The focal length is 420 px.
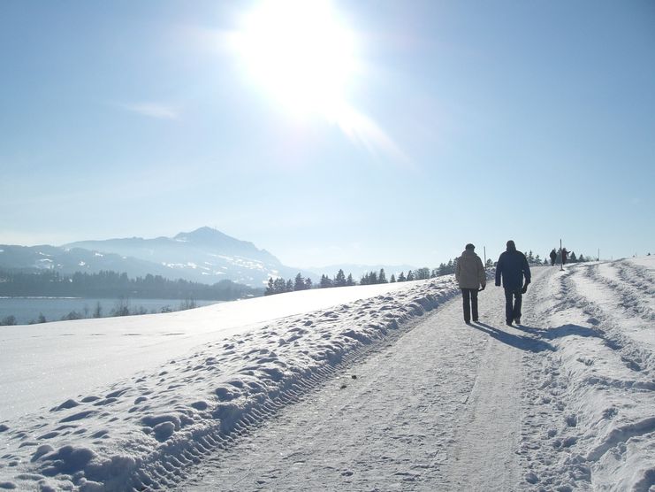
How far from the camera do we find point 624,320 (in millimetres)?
9938

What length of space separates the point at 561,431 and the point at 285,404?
3.62m

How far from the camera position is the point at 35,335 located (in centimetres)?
1838

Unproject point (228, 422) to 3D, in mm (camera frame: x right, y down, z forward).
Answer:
(-1304, 2323, 5562)

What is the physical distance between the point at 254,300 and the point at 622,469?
3173 centimetres

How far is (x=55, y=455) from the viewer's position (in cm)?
452

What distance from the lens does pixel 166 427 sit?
16.8 feet

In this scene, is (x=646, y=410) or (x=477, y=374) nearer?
(x=646, y=410)

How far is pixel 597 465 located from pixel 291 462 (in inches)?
117

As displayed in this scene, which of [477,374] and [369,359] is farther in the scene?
[369,359]

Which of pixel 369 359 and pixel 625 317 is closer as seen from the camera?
pixel 369 359

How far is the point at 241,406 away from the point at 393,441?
2.30 meters

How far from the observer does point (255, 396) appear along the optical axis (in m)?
6.35

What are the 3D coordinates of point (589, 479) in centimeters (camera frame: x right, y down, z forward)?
(235, 209, 379)

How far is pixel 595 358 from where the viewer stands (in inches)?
272

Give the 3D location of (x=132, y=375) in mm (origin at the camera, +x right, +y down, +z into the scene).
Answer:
(-4334, 2873, 9367)

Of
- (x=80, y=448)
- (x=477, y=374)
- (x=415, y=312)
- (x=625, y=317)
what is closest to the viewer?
(x=80, y=448)

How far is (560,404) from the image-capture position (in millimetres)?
5535

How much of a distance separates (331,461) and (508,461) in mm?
1765

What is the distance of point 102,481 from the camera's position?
4.02 meters

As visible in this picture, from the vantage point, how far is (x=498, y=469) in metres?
4.03

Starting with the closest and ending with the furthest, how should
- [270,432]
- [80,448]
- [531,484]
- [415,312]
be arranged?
[531,484], [80,448], [270,432], [415,312]

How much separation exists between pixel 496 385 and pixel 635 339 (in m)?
3.50
